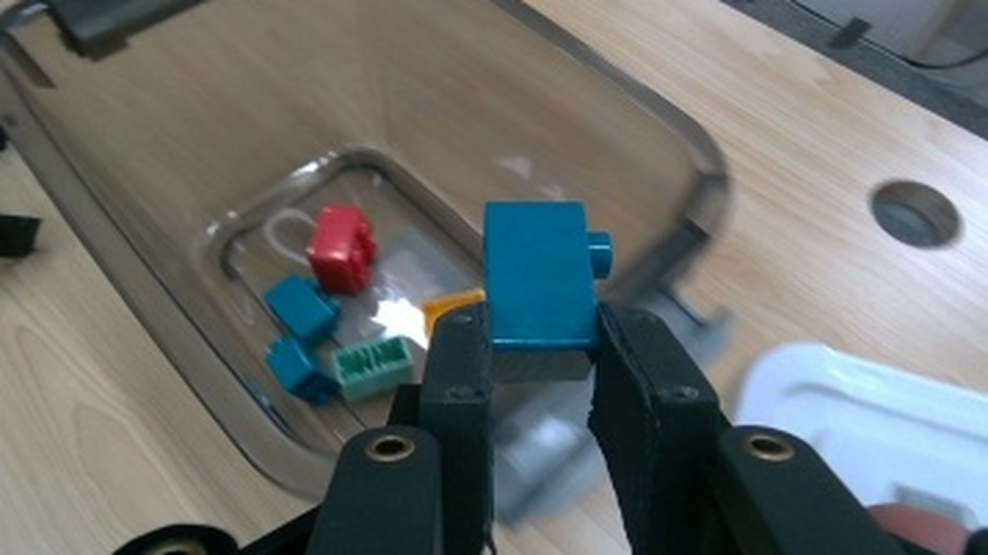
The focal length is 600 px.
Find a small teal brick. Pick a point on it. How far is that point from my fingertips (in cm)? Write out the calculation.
Where the fingertips would meet: at (542, 352), depth ≈ 11.2 cm
Small teal brick: at (373, 365), depth ≈ 26.0 cm
Ahead = object depth − fingertip depth = 26.0 − 11.2 = 14.8 cm
Right of the fingertips ≈ -6.1 cm
Down from the fingertips ≈ 1.5 cm
Distance = √(ahead² + right² + down²) = √(14.8² + (-6.1)² + 1.5²) = 16.1 cm
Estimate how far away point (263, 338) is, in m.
0.29
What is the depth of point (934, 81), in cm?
134.0
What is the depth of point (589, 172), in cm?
24.2
